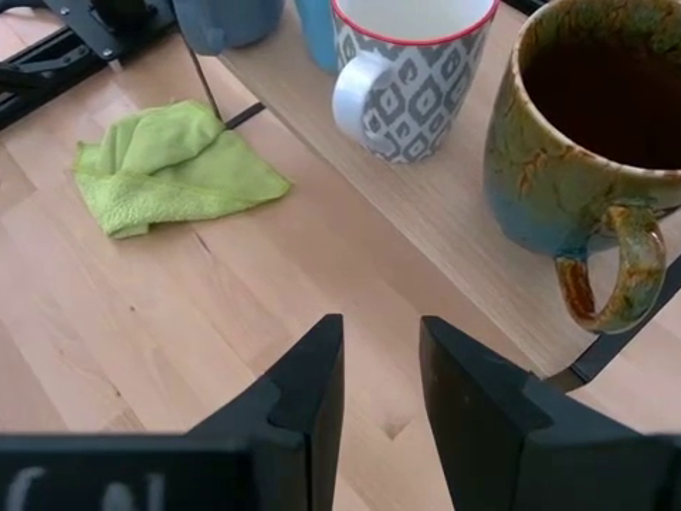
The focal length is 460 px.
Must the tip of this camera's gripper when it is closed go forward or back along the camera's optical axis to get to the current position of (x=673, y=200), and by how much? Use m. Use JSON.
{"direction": "forward", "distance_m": 0.060}

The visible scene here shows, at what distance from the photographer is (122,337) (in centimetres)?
41.5

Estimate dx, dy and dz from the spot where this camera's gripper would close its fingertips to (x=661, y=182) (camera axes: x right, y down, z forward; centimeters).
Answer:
(10.1, -4.4, 4.9)

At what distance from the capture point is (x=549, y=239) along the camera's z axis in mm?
214

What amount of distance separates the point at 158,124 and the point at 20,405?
0.297 m

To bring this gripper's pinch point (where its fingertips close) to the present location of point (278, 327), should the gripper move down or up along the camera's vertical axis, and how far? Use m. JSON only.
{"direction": "down", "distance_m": 0.045}

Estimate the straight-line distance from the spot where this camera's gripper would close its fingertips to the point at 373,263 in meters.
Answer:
0.325

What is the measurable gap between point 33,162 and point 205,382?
327 millimetres

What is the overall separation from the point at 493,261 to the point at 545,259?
31 mm

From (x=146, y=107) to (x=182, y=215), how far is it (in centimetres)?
17.0

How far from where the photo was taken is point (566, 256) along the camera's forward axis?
21.1 cm

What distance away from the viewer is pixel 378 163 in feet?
1.000

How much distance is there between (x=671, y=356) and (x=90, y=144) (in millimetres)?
608

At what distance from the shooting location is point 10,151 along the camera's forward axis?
515 millimetres

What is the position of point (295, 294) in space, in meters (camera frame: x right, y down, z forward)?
(-0.041, 0.036, 0.424)

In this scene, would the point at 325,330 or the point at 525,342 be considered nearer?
the point at 325,330

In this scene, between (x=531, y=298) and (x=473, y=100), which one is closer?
(x=531, y=298)

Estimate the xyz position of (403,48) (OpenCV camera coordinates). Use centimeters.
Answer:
(2.9, -9.4, 20.8)

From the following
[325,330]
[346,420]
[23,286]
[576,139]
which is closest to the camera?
[325,330]

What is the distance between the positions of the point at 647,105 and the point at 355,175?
16.3 cm

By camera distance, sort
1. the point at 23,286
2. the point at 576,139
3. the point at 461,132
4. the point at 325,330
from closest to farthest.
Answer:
the point at 325,330 < the point at 576,139 < the point at 461,132 < the point at 23,286

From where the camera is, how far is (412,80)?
0.225 m

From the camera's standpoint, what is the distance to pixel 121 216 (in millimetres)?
437

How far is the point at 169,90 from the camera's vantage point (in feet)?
1.778

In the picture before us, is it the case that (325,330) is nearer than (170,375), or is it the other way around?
(325,330)

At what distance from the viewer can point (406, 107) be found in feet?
0.797

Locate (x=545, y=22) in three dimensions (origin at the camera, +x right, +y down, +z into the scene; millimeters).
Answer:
(88, -100, 195)
